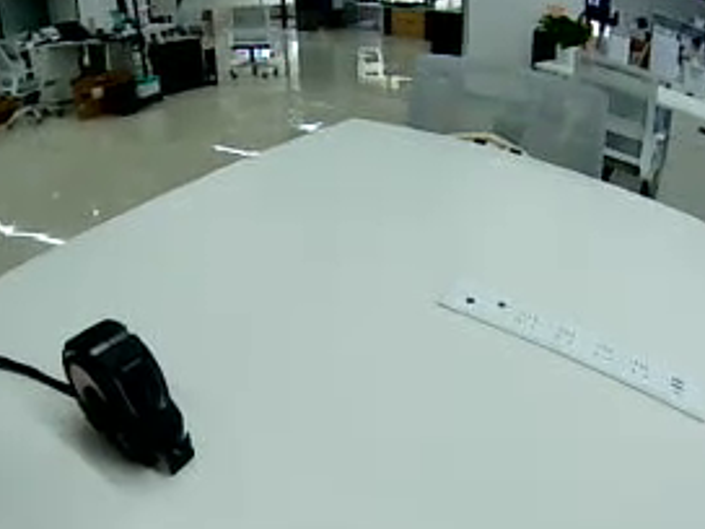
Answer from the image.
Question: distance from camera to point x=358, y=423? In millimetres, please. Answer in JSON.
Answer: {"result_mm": 390}

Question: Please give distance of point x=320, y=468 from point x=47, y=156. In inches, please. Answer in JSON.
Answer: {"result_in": 156.4}

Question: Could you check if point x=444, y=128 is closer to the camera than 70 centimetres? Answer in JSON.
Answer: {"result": false}

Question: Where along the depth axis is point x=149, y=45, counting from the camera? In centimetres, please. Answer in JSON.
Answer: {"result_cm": 489.6}

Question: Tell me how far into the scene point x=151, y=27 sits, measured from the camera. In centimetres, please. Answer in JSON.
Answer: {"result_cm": 509.4}

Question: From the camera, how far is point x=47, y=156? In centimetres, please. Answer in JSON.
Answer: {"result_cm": 354.5}

